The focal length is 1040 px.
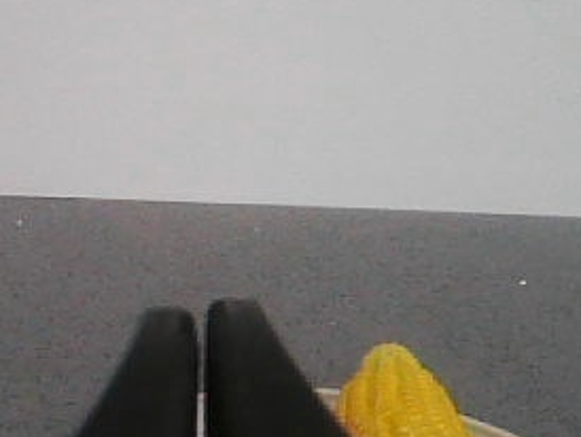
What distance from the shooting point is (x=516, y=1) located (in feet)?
2.160

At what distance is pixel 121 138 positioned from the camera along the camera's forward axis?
2.187 ft

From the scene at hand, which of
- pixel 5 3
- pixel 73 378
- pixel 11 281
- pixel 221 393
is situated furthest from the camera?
pixel 5 3

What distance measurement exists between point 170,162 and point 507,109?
0.217 meters

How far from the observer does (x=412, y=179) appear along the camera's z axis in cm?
69.3

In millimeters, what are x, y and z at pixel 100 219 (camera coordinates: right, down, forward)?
(-113, 1, 628)

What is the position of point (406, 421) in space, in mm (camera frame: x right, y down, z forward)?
(33, 58, 320)

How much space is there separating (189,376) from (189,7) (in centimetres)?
56.4

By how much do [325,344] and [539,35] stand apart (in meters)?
0.272

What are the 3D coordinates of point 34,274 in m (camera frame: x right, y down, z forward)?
(-0.135, 0.030, 0.555)

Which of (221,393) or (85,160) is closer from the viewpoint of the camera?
(221,393)

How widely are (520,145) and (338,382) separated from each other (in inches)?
10.87

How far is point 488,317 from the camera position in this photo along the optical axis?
553 millimetres

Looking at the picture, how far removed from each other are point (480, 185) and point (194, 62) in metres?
0.202

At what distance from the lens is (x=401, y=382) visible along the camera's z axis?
0.342 metres

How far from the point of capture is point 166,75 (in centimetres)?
65.6

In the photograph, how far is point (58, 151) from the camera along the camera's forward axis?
66.5cm

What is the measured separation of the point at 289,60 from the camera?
659mm

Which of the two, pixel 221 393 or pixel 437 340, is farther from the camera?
pixel 437 340

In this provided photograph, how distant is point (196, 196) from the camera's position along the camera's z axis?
2.231 feet

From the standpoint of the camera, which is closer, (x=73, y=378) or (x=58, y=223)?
(x=73, y=378)

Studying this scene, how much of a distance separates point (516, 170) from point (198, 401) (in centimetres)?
61.9

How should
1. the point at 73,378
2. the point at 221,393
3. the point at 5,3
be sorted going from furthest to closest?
the point at 5,3 → the point at 73,378 → the point at 221,393
